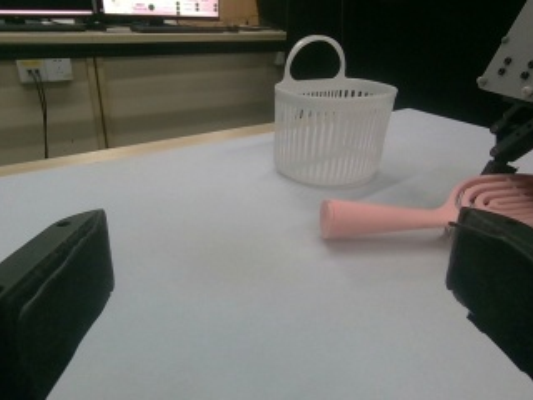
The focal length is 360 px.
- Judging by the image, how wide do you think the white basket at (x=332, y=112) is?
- 0.120 m
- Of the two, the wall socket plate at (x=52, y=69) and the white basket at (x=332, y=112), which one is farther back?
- the wall socket plate
